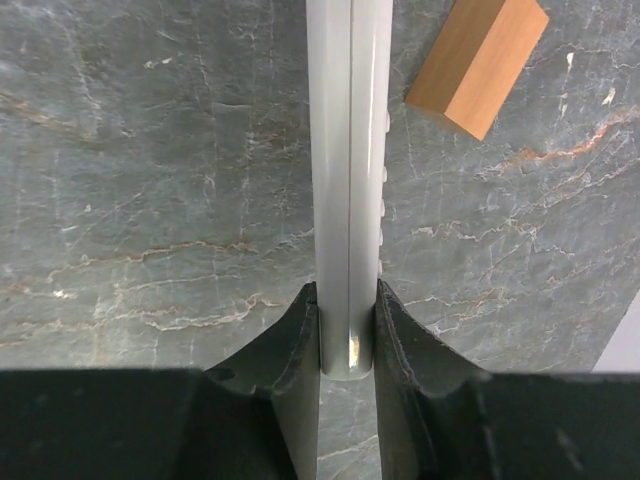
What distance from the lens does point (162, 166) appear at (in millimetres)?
138

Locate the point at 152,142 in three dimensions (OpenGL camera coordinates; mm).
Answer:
(-50, 29, -133)

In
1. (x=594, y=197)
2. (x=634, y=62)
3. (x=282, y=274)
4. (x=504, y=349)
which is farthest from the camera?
(x=504, y=349)

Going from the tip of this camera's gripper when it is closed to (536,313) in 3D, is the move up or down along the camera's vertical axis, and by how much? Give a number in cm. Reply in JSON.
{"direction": "down", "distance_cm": 3.3}

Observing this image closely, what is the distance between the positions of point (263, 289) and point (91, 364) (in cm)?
6.4

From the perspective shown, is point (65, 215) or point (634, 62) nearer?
point (65, 215)

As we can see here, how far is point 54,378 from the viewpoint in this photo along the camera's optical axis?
0.116ft

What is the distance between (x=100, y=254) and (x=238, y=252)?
45 mm

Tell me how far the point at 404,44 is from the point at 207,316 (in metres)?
0.126

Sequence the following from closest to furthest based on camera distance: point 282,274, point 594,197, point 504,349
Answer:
point 282,274 < point 594,197 < point 504,349

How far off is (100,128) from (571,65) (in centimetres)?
20.6

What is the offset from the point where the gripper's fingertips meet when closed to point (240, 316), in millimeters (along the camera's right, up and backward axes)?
(-41, -13, -26)

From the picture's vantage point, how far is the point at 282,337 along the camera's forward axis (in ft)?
0.311

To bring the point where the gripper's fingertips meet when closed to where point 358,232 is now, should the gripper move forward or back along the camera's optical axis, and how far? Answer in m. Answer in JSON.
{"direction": "back", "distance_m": 0.038}

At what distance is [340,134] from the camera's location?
0.100 metres

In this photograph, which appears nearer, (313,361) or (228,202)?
(313,361)

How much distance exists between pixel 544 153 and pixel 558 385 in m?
0.221

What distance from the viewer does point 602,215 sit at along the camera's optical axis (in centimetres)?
27.5

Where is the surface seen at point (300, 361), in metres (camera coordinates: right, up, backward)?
(-0.003, -0.023, -0.082)

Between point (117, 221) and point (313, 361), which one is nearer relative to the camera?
point (313, 361)

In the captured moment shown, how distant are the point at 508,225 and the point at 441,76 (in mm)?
111

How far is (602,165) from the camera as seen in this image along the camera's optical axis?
0.250 meters

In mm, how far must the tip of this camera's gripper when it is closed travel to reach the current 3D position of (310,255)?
34

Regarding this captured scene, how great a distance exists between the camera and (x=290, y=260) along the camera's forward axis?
174 mm

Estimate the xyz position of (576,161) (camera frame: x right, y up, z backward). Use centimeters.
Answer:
(14.7, 4.5, -23.6)

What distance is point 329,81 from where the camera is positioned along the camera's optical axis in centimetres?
9.6

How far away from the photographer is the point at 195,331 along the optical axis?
0.169 meters
